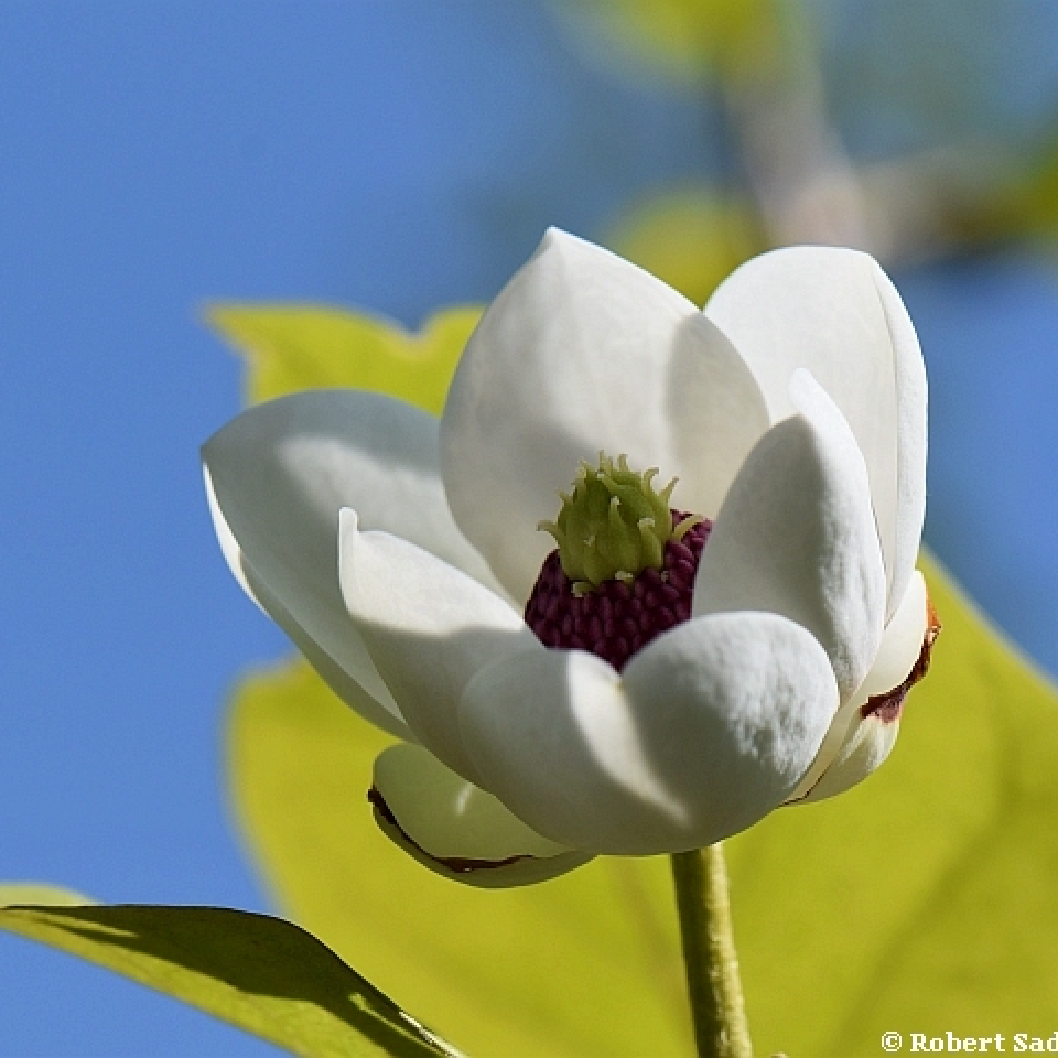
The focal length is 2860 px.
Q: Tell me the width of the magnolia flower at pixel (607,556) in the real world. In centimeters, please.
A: 6.9
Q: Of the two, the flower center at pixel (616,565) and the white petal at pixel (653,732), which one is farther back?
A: flower center
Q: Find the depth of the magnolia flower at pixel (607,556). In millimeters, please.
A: 320
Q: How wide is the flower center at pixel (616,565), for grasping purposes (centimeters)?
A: 1.9
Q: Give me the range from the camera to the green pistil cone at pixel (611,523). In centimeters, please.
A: 32.0
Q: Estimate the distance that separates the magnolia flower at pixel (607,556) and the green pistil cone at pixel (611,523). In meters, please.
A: 0.004
